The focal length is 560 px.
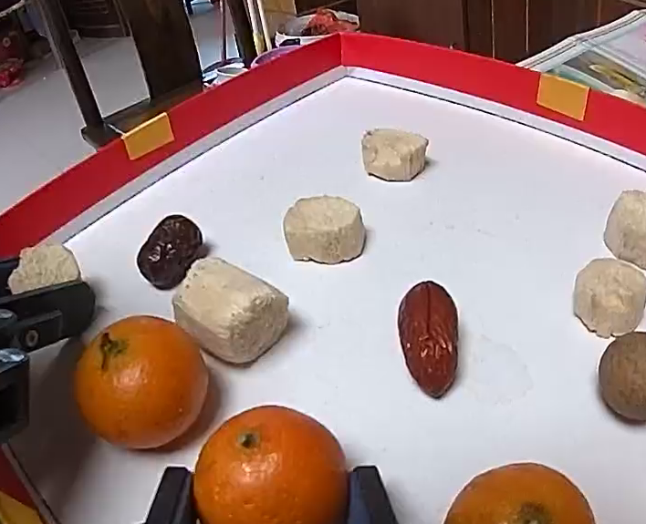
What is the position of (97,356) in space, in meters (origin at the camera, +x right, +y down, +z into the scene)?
(-0.055, 0.022, 0.128)

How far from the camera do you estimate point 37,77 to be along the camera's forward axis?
3190 millimetres

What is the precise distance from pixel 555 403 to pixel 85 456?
12.9cm

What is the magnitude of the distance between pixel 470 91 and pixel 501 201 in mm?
87

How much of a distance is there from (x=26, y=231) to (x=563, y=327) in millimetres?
204

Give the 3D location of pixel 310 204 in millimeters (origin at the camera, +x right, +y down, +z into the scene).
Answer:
(-4, -19, 188)

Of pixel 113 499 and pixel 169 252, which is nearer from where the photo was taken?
pixel 113 499

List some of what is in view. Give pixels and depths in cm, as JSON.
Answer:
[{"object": "brown round fruit", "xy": [639, 374], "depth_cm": 12.1}]

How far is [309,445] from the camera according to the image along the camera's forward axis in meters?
0.11

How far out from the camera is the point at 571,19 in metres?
1.30

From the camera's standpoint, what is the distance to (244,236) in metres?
0.20

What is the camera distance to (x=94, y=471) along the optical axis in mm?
135

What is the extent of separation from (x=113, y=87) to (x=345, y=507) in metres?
2.91

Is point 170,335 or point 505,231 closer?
point 170,335

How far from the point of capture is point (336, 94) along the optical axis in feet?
0.98

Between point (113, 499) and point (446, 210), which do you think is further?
point (446, 210)

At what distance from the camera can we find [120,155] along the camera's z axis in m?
0.23

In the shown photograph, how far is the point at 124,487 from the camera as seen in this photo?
130mm
